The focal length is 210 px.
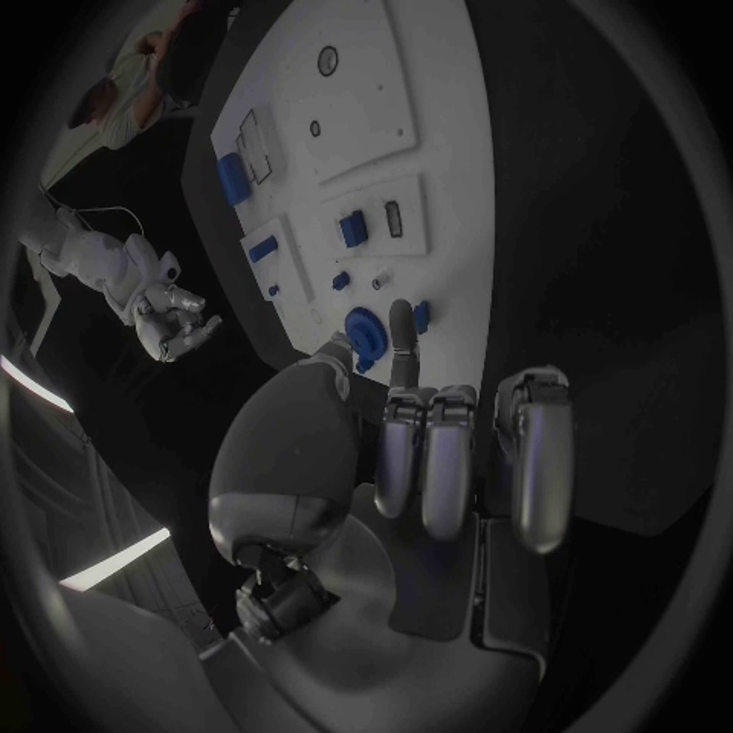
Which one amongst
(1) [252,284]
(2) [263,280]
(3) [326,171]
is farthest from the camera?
(1) [252,284]

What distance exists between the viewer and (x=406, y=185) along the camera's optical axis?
0.13 meters

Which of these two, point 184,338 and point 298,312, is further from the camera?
point 298,312

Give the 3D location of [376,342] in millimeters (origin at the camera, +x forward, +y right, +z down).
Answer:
(255, 7, -25)

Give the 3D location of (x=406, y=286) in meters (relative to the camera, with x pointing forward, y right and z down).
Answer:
(0.194, 0.035, -0.063)

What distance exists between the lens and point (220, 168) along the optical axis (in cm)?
19.4

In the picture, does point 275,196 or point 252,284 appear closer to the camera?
point 275,196

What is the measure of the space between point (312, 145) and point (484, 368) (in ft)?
0.79

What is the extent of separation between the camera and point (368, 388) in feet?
1.26

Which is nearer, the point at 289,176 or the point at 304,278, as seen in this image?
the point at 289,176

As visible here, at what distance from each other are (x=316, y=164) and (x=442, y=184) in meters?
0.12

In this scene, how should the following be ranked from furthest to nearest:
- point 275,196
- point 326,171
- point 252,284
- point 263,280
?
point 252,284, point 263,280, point 275,196, point 326,171

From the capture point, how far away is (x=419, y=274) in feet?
0.58

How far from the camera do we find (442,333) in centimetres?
19.9

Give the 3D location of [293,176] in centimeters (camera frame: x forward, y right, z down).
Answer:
(18.9, -8.6, -17.3)

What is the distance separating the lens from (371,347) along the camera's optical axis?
257mm

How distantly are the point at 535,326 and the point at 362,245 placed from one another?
163 millimetres

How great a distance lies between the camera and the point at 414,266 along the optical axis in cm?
17.6

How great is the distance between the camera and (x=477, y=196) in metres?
0.11

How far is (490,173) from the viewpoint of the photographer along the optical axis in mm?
98

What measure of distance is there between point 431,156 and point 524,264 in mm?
91

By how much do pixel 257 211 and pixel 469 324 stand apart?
31.8 centimetres
